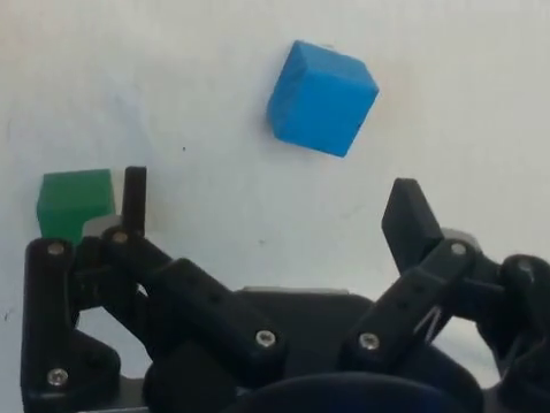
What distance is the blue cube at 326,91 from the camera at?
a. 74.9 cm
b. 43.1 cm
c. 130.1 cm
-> b.
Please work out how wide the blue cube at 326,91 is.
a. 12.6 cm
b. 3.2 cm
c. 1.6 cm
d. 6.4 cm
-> d.
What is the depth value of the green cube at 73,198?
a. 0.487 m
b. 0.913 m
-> a.
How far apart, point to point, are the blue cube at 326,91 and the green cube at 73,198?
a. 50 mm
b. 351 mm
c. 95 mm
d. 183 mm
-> d.
